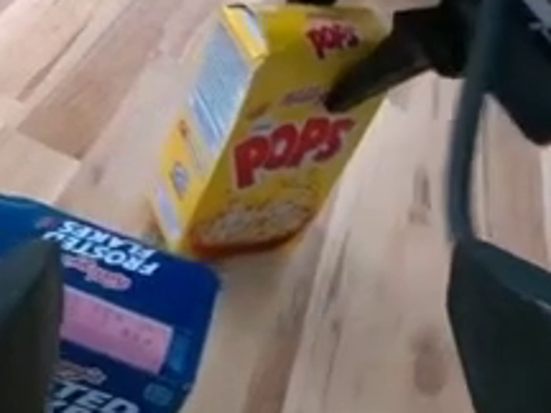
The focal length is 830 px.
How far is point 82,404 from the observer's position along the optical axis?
0.22 meters

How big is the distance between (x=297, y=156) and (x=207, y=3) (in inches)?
9.26

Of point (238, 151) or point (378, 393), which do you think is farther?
point (378, 393)

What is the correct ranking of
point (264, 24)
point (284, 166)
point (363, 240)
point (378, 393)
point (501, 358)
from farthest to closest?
point (363, 240)
point (378, 393)
point (284, 166)
point (264, 24)
point (501, 358)

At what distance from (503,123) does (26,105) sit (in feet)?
1.12

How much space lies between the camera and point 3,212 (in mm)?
218

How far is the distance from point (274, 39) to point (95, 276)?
0.14 meters

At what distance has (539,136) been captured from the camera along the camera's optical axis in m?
0.26

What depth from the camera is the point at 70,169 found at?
0.41 meters

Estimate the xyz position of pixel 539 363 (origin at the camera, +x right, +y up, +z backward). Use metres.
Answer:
(0.026, -0.016, -0.088)

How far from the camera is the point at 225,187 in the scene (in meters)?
0.36

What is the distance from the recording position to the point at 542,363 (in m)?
0.09

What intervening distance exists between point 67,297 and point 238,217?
0.599 ft

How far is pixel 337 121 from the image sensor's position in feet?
1.18

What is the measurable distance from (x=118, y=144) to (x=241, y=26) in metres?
0.14

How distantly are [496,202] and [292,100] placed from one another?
238 millimetres

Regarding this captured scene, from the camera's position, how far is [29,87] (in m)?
0.44

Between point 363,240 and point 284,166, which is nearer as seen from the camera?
point 284,166

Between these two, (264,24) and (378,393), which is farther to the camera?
(378,393)

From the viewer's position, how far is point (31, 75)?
44.5cm

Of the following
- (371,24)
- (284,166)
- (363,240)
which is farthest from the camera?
(363,240)

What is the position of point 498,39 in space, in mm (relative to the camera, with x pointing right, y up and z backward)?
(68, 52, -261)

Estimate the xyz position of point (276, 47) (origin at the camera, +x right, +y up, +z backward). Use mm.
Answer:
(0, 61, -313)
